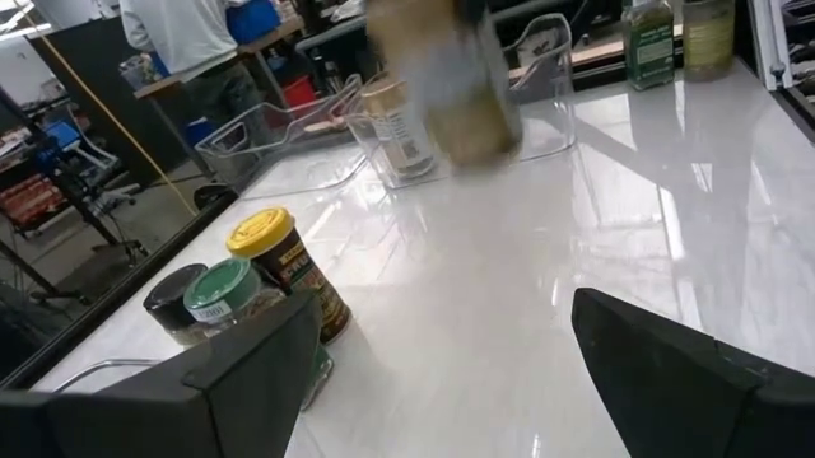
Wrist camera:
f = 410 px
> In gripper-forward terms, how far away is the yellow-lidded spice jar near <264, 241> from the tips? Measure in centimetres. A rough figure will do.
17 centimeters.
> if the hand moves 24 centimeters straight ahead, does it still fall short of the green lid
No.
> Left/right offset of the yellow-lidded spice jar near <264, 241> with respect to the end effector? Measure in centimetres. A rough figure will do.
11 centimeters left.
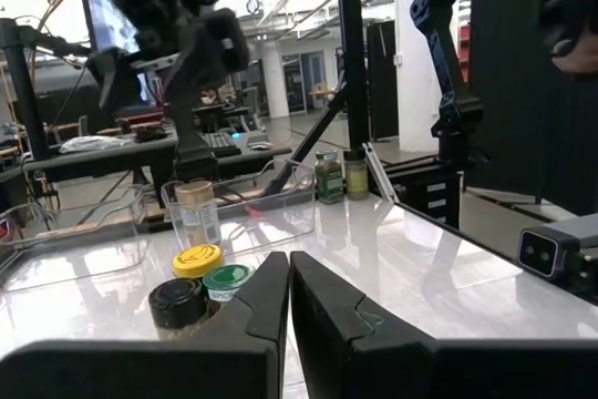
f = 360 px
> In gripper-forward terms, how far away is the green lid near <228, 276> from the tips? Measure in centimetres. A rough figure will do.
16 centimeters.
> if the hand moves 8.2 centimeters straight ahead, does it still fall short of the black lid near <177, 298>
Yes.
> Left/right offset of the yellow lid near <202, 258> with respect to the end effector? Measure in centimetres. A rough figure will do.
6 centimeters left.
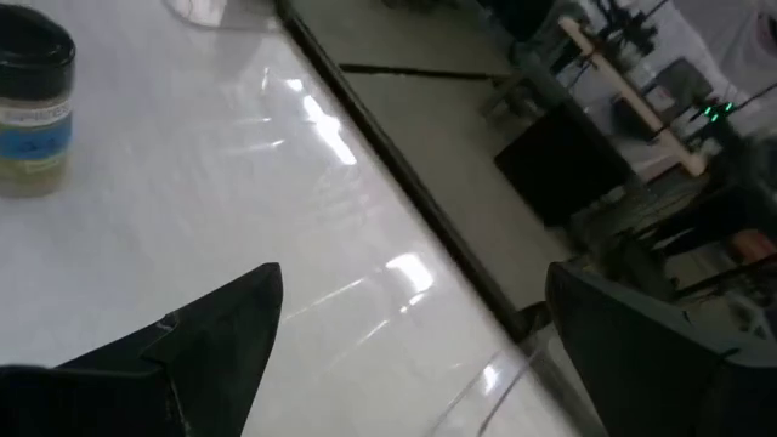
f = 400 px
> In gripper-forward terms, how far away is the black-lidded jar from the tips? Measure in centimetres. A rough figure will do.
11 centimeters.
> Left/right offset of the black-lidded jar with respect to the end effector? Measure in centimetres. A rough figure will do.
18 centimeters left.
